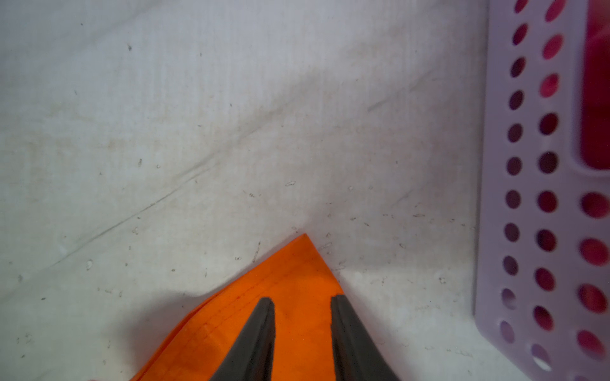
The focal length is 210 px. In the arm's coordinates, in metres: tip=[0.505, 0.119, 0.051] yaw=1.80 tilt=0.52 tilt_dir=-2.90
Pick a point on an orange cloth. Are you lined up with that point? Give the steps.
Orange cloth: at (293, 278)
Where the gripper would land: (303, 285)
Offset right in the image: about -0.005 m
Offset up in the image: about 0.003 m
Image right, in the arm's axes = (cos(yaw), sin(yaw)) = (cos(1.80), sin(1.80)) = (-0.227, 0.974)
Image up, in the arm's axes = (-sin(yaw), cos(yaw)) = (-0.974, -0.227)
Move = offset right * image right + offset up * image up = -0.005 * (-0.227, 0.974) + 0.003 * (-0.974, -0.227) = (-0.002, -0.006) m
Goal = tip + move = (0.505, 0.119) + (-0.002, -0.006) = (0.503, 0.113) m
Length of the move = sqrt((-0.002)^2 + (-0.006)^2) = 0.006 m
Lined up (within 0.02 m)? 0.006 < 0.02, so yes
